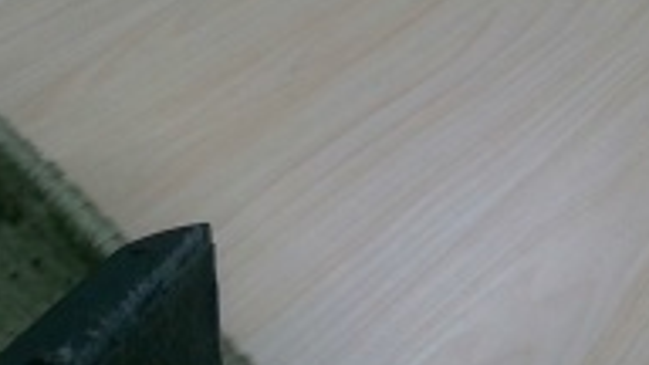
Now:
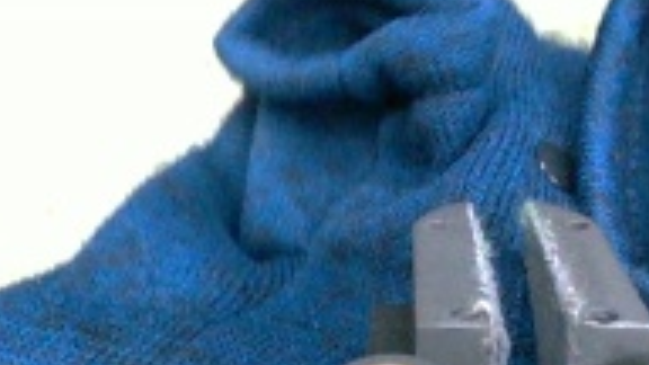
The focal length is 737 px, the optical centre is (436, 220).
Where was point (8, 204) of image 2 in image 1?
out of view
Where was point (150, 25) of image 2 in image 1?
out of view
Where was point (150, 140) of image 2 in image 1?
out of view
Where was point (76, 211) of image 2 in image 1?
out of view
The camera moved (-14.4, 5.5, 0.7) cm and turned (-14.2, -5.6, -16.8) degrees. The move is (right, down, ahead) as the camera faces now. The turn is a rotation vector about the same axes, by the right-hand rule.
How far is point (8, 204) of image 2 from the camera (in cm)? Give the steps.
Same point in image 1: out of view, so can't triangulate
Depth by eye ≈ 21.2 cm
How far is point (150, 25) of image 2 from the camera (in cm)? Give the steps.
Same point in image 1: out of view, so can't triangulate
Depth by eye ≈ 24.0 cm
